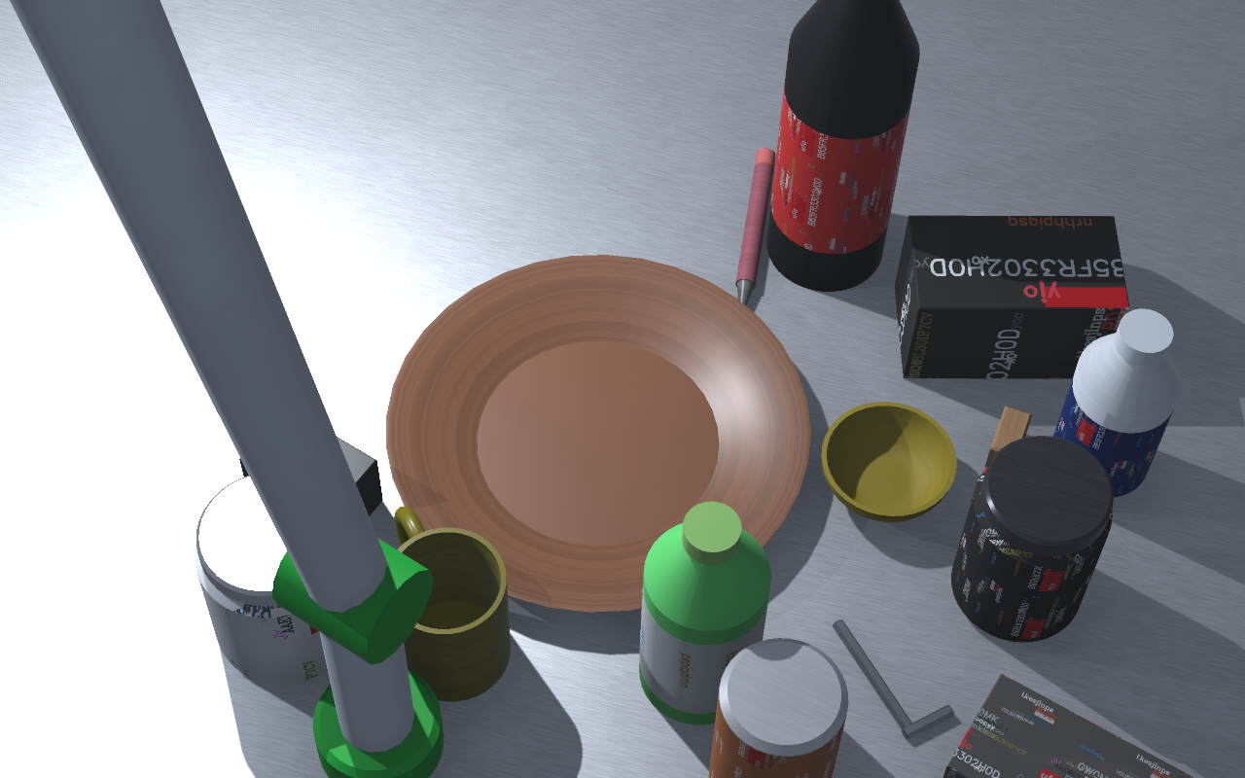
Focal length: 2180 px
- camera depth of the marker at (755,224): 1.4 m
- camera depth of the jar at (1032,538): 1.2 m
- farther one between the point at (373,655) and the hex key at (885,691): the hex key at (885,691)
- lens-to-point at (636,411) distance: 1.3 m
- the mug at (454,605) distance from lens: 1.3 m
